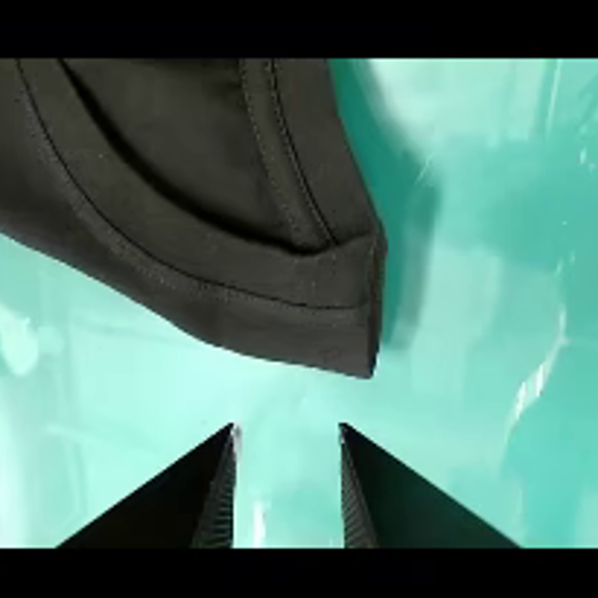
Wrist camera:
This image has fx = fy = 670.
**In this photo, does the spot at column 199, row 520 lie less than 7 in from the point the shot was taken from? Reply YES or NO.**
YES.

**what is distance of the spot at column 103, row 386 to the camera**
~287 mm.

